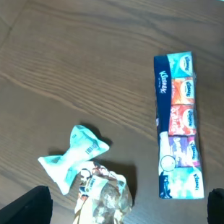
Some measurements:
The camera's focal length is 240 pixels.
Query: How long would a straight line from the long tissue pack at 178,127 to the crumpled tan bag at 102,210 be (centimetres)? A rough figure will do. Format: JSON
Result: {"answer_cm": 20}
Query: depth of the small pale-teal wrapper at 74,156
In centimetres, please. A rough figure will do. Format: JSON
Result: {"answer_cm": 45}
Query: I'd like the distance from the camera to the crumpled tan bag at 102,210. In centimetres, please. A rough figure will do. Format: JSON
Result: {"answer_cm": 41}
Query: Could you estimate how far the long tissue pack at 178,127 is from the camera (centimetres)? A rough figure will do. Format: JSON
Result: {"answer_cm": 40}
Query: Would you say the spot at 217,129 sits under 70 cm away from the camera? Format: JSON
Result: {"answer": true}
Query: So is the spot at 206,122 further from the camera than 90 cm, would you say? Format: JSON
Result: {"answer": false}
